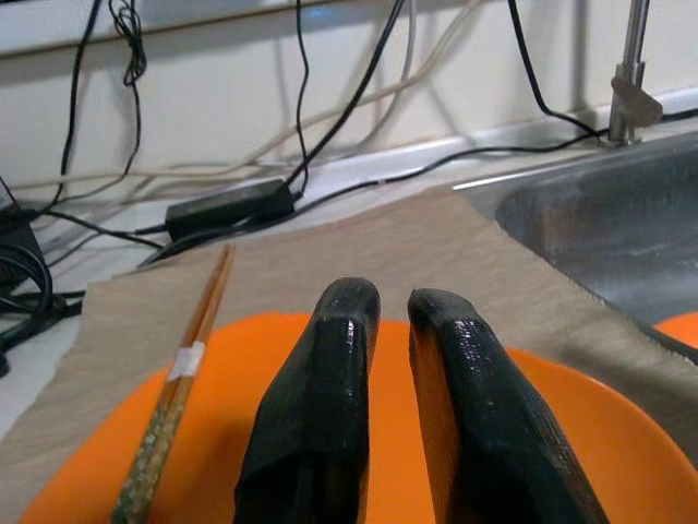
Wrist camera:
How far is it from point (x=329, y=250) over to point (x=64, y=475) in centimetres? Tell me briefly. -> approx 24.3 cm
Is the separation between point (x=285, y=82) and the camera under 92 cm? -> yes
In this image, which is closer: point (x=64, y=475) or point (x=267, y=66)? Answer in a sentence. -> Point (x=64, y=475) sits closer.
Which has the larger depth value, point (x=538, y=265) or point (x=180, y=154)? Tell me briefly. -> Point (x=180, y=154).
